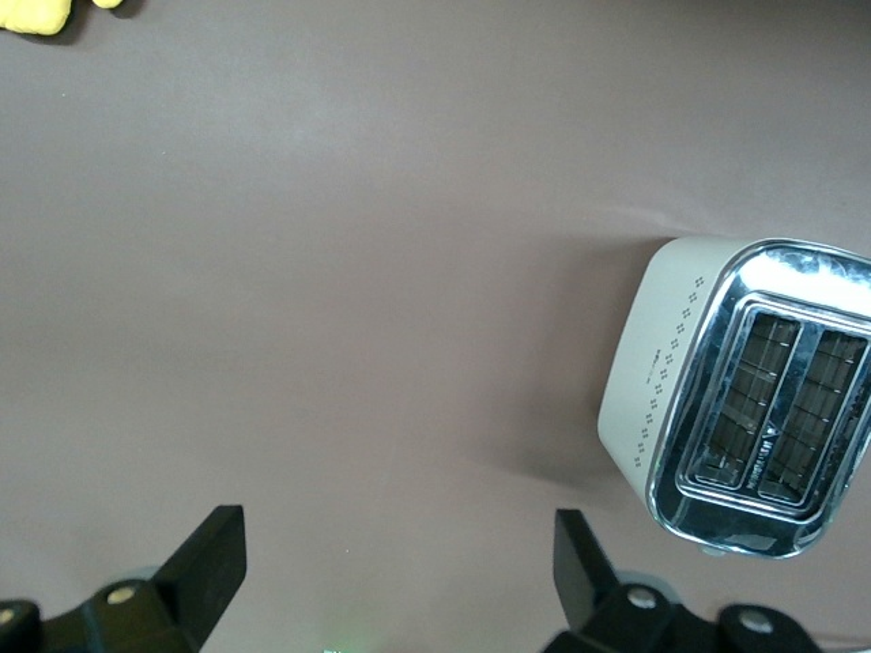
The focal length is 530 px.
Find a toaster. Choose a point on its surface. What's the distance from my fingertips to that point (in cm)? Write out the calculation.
Where the fingertips would meet: at (404, 520), depth: about 16.4 cm
Toaster: at (732, 418), depth: about 42.8 cm
Forward = object depth - fingertip depth = 42.8 - 16.4 = 26.4 cm
Right of the fingertips: about 25.2 cm
Down from the fingertips: about 1.4 cm
Straight-line distance = sqrt(forward^2 + right^2 + down^2) = sqrt(26.4^2 + 25.2^2 + 1.4^2) = 36.5 cm
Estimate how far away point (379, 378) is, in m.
0.59
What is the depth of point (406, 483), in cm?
61.3
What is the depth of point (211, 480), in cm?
62.0
